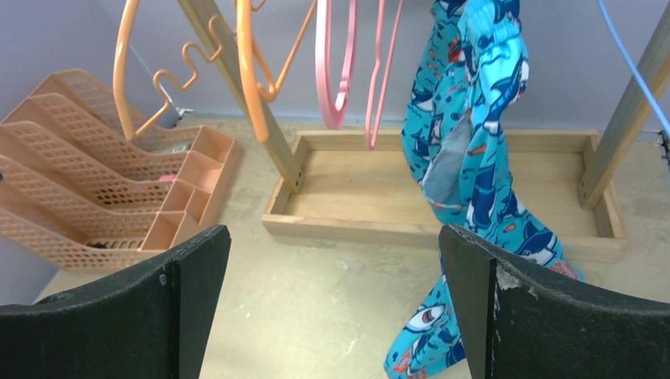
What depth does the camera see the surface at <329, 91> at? The distance from the camera to the surface at <329, 91> is 24.8 cm.
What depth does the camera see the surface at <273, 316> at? The distance from the camera to the surface at <273, 316> is 59.1 cm.
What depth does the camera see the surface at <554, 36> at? The distance from the camera to the surface at <554, 36> is 57.4 cm.
